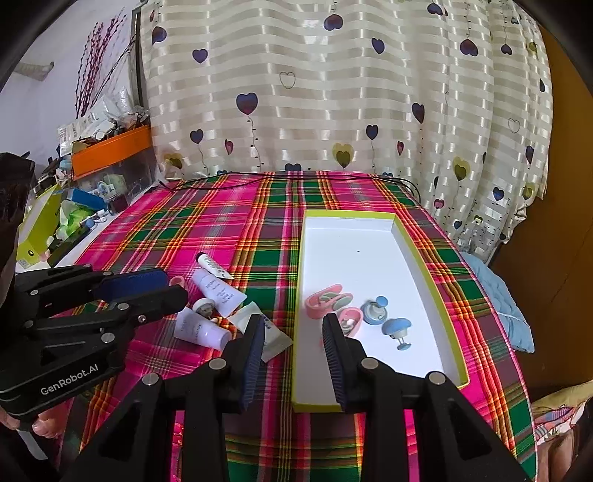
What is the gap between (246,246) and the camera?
1.117 feet

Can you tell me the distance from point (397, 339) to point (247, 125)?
2.027 ft

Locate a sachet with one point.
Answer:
[272,335]

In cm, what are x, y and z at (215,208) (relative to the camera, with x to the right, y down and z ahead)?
(-16.3, -10.8, 44.4)

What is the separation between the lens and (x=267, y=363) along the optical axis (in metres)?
0.197

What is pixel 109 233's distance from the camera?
406 mm

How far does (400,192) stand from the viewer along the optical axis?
1.631ft

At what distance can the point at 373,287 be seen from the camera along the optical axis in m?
0.263

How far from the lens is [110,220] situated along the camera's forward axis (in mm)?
461

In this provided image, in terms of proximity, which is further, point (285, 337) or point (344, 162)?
point (344, 162)

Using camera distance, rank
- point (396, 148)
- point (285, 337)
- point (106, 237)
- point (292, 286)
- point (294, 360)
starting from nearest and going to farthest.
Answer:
point (294, 360), point (285, 337), point (292, 286), point (106, 237), point (396, 148)

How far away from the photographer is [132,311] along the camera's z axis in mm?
98

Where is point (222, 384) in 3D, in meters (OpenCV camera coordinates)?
(-0.026, 0.044, 0.070)

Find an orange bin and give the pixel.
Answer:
[111,148]

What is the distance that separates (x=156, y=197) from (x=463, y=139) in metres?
0.937

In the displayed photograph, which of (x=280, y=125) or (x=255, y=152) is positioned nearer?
(x=280, y=125)

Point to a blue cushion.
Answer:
(500,296)

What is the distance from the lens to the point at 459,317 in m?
0.217

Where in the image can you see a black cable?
(296, 176)

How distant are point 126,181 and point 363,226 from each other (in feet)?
2.221

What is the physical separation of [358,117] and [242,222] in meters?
0.434
